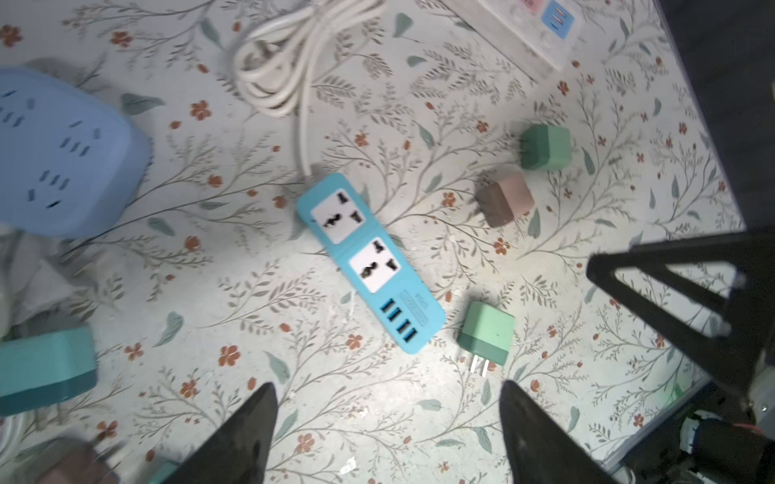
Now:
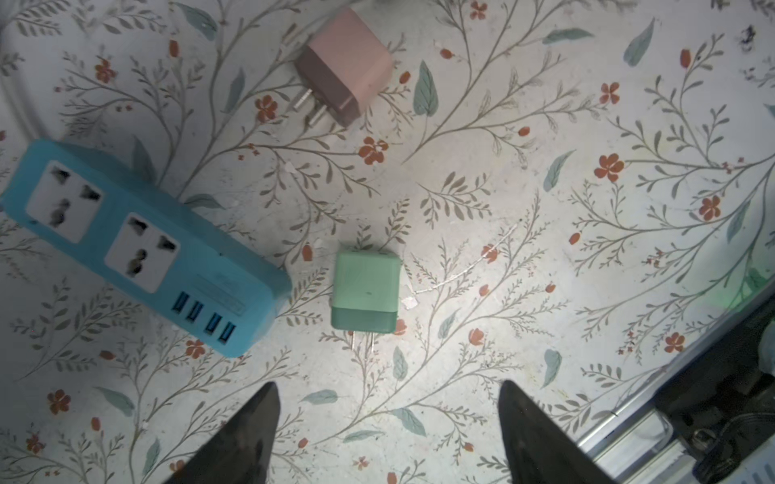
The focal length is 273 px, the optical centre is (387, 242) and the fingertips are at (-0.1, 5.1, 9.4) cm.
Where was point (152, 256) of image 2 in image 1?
[380, 269]
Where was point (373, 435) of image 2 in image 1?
[457, 445]
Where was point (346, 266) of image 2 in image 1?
[487, 312]
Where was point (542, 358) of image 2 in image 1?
[569, 411]
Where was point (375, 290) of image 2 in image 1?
[501, 334]
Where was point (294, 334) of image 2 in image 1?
[424, 350]
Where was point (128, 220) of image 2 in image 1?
[373, 241]
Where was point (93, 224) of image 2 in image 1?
[351, 236]
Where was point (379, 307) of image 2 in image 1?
[501, 345]
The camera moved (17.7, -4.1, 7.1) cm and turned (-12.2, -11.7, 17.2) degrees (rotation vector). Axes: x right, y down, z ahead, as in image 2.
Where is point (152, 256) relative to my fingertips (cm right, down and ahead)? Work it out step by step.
Match in image 1: (380, 269)
Lens distortion: small
Corrected for the turn = (380, 269) rotated by (12.2, 11.7, -17.2) degrees = (435, 204)
Shift in x = 435 - 152 = 283 px
Pixels from centre = 435 - 387 = 48 px
Depth = (focal length · move right - pixels from centre · move ahead) / shift = (273 · 17.7 - 48 · 7.1) / 283 = (4832.1 - 340.8) / 283 = 4491.3 / 283 = 15.9 cm
Right of the camera = (x - centre x) · depth / focal length = (152 - 387) · 15.9 / 273 = -13.7 cm
Down from the camera = (y - centre y) · depth / focal length = (256 - 242) · 15.9 / 273 = 0.8 cm
From the fingertips = (right, down, depth) - fingertips = (-13.7, 0.8, 15.9) - (-0.1, 5.1, 9.4) = (-13.6, -4.3, 6.5) cm
Between the fingers? no
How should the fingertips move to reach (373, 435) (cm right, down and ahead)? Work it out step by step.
Match in image 1: (457, 445)
Lens distortion: small
Corrected for the turn = (457, 445) rotated by (12.2, 11.7, -17.2) degrees = (556, 345)
Shift in x = 556 - 373 = 183 px
Pixels from centre = 556 - 387 = 169 px
Depth = (focal length · move right - pixels from centre · move ahead) / shift = (273 · 17.7 - 169 · 7.1) / 183 = (4832.1 - 1199.9) / 183 = 3632.2 / 183 = 19.8 cm
Right of the camera ≈ -1.1 cm
Down from the camera ≈ 13.2 cm
From the fingertips = (right, down, depth) - fingertips = (-1.1, 13.2, 19.8) - (-0.1, 5.1, 9.4) = (-1.0, 8.1, 10.4) cm
Between the fingers? no
